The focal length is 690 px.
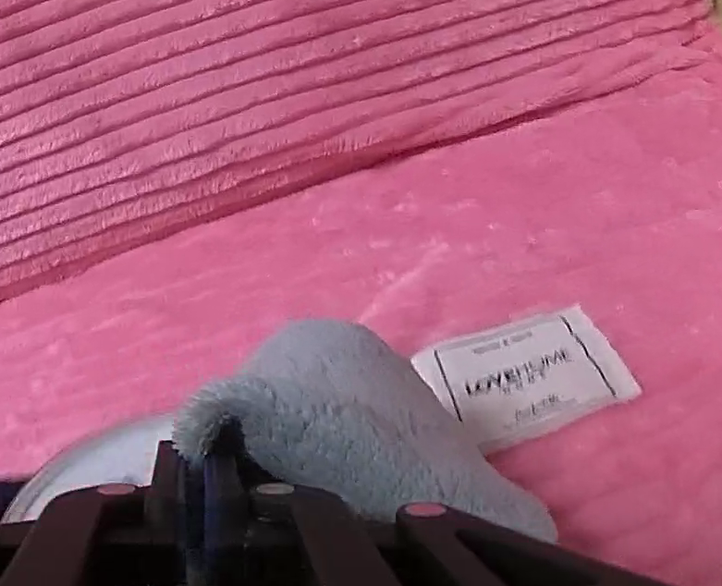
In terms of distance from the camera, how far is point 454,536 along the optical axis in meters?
0.086

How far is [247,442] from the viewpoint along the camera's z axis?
0.116m

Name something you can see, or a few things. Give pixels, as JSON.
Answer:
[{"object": "white tag", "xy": [529, 380]}]

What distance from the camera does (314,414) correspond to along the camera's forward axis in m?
0.119

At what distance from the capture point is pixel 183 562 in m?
0.091
